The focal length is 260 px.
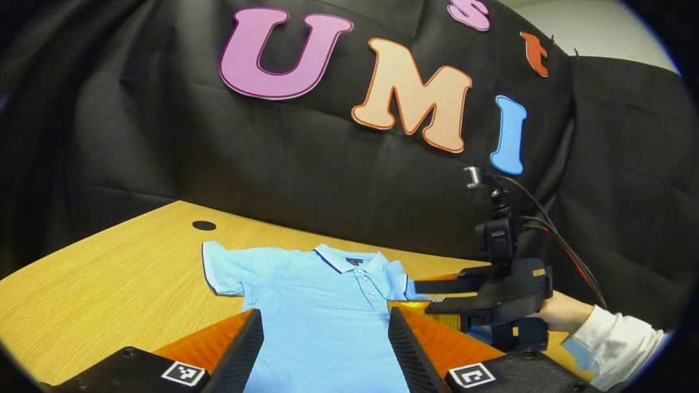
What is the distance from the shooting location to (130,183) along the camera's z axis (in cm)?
50.4

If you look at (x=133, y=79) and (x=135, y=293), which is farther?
(x=133, y=79)

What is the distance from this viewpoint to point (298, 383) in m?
0.168

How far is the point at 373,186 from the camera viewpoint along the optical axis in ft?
2.132

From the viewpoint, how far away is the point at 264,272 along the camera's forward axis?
0.391 m

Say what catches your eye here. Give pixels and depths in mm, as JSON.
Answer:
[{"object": "wooden table", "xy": [122, 287], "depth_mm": 191}]

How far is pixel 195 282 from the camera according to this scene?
0.271 metres

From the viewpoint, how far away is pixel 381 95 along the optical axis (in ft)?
1.986

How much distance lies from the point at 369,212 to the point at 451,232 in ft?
0.877

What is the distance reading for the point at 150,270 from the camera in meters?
0.248

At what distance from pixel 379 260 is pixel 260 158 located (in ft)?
1.279

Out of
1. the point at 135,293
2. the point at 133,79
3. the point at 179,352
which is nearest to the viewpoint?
the point at 179,352

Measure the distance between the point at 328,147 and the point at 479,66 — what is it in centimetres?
57.8

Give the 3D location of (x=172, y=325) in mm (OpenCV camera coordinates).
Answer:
(-174, 145, 179)

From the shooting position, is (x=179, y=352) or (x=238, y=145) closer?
(x=179, y=352)

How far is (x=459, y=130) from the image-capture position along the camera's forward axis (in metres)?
0.651

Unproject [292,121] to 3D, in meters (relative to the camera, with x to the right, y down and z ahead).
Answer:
(-0.137, -0.208, 0.589)

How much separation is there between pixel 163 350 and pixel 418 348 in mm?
117
